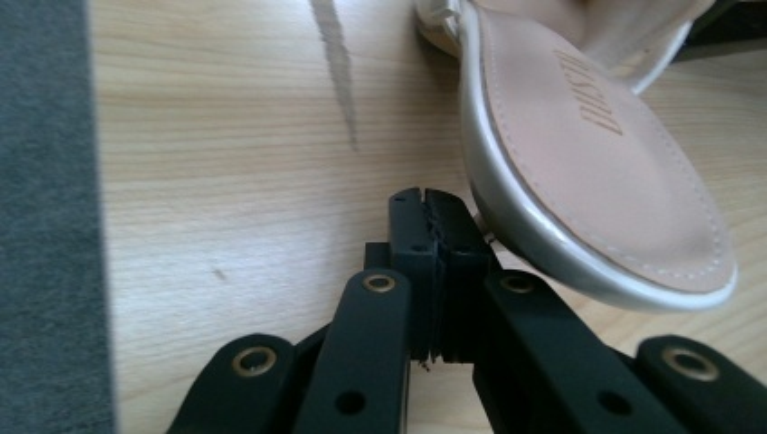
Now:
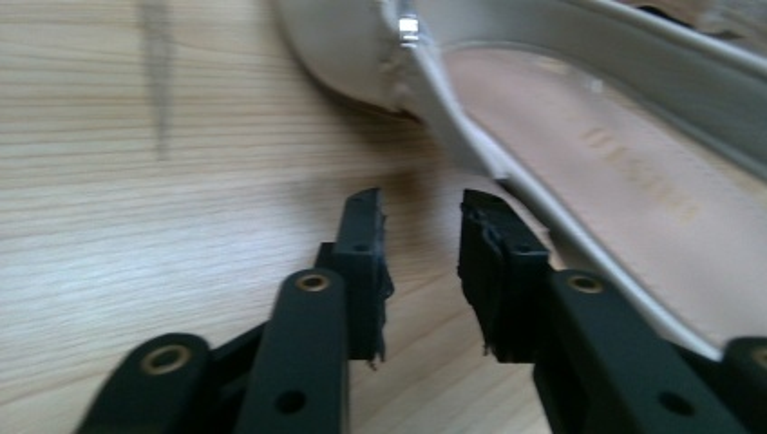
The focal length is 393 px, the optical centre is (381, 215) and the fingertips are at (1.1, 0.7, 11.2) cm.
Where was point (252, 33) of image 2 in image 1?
[405, 44]
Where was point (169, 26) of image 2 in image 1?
[342, 39]
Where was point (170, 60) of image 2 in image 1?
[348, 67]
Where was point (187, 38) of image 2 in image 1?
[358, 49]
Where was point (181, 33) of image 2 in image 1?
[353, 45]
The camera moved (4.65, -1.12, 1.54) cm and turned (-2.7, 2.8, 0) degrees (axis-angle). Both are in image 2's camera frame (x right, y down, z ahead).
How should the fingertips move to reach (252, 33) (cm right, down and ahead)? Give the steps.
Same point in image 1: (405, 44)
Lens distortion: small
Corrected for the turn = (405, 44) rotated by (2.7, -2.8, 0) degrees = (386, 22)
Shift in x = 386 - 252 = 134 px
Pixels from centre = 386 - 381 = 5 px
Depth = (focal length × move right - pixels from centre × move ahead) / shift = (393 × 4.65 - 5 × 1.54) / 134 = (1827.45 - 7.7) / 134 = 1819.75 / 134 = 13.6 cm
Right of the camera = (x - centre x) × depth / focal length = (252 - 381) × 13.6 / 393 = -4.5 cm
Down from the camera = (y - centre y) × depth / focal length = (33 - 215) × 13.6 / 393 = -6.3 cm
Offset = (right, down, depth) - fingertips = (-4.5, -6.3, 13.6) - (1.1, 0.7, 11.2) = (-5.6, -7.0, 2.4) cm
If I closed now, would that point be between the fingertips? no
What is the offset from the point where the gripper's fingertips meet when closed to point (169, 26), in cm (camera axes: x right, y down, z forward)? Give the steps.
Same point in image 1: (342, 39)
Lens distortion: small
Corrected for the turn = (342, 39) rotated by (2.7, -2.8, 0) degrees = (321, 15)
Shift in x = 321 - 169 = 152 px
Pixels from centre = 321 - 381 = -60 px
Depth = (focal length × move right - pixels from centre × move ahead) / shift = (393 × 4.65 - (-60) × 1.54) / 152 = (1827.45 - (-92.4)) / 152 = 1919.85 / 152 = 12.6 cm
Right of the camera ≈ -6.9 cm
Down from the camera ≈ -6.2 cm
Offset = (right, down, depth) - fingertips = (-6.9, -6.2, 12.6) - (1.1, 0.7, 11.2) = (-8.0, -6.9, 1.4) cm
If I closed now, would that point be between the fingertips? no
